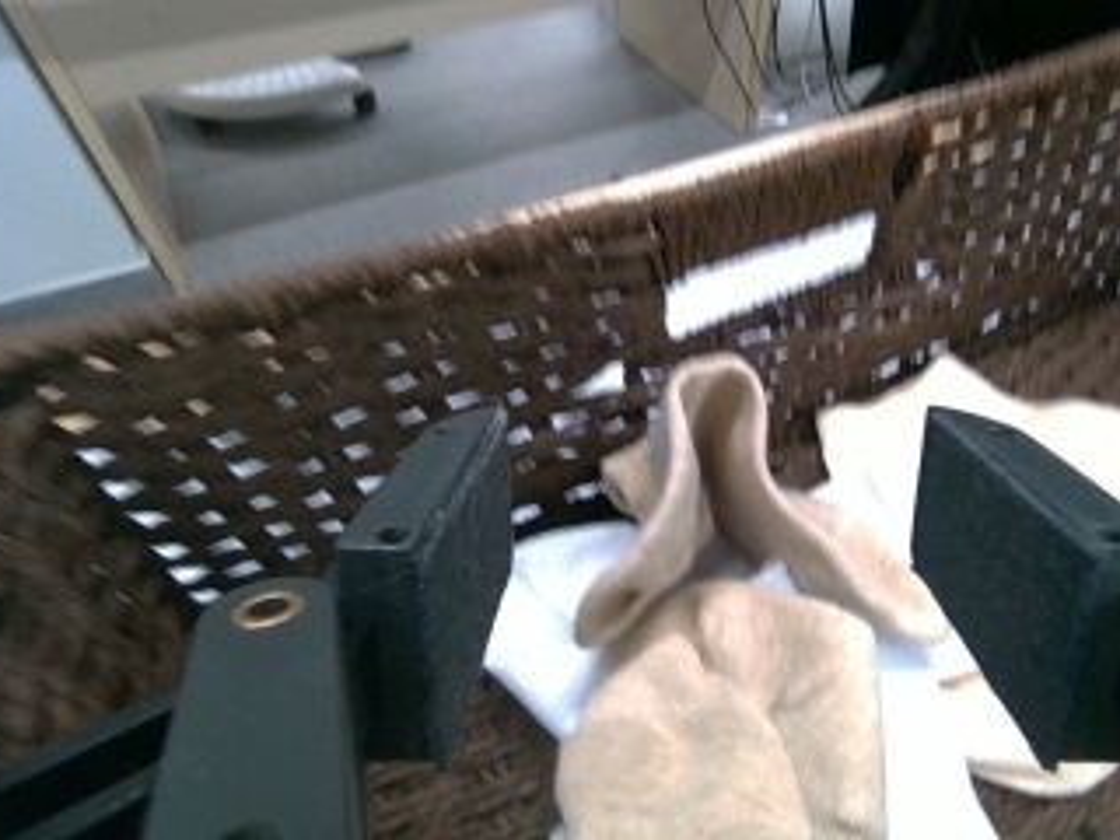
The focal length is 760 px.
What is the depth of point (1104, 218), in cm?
28.6
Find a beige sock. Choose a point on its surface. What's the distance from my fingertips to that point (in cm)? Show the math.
Where the fingertips would meet: at (699, 470), depth ≈ 11.4 cm
Beige sock: at (722, 743), depth ≈ 16.5 cm
Forward = object depth − fingertip depth = 16.5 − 11.4 = 5.1 cm
Right of the fingertips ≈ 1.0 cm
Down from the fingertips ≈ 6.3 cm
Straight-line distance = √(forward² + right² + down²) = √(5.1² + 1.0² + 6.3²) = 8.2 cm
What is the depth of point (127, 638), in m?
0.158
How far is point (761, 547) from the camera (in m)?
0.198
